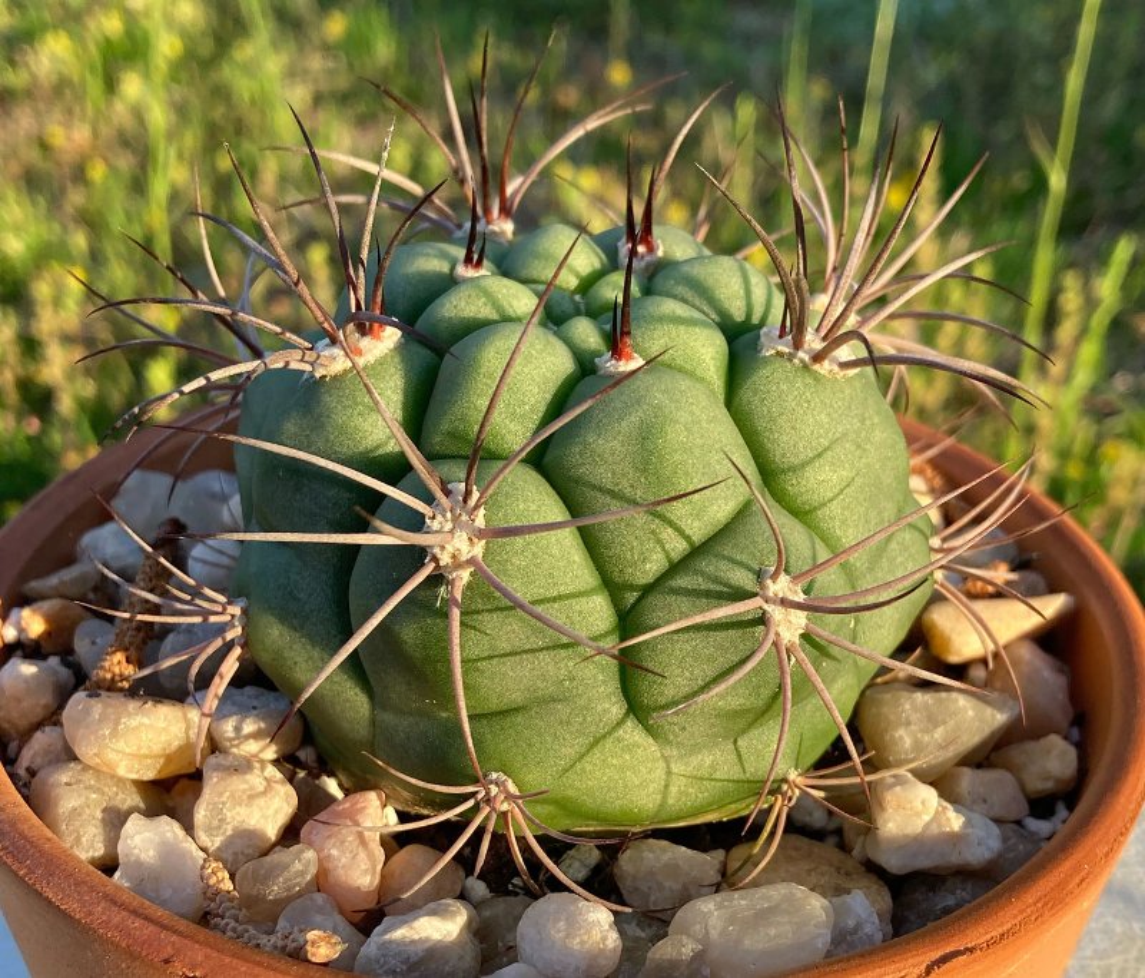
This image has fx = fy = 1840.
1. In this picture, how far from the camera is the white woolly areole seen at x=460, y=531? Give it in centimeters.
It's 22.6 centimeters away.
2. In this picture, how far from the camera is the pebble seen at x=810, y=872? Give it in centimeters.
It's 26.3 centimeters away.
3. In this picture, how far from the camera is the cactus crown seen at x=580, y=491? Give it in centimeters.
It's 23.5 centimeters away.
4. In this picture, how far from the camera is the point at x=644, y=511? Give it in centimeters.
It's 23.3 centimeters away.
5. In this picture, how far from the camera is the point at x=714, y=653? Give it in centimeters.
It's 23.6 centimeters away.
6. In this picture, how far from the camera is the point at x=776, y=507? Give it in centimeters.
It's 24.3 centimeters away.
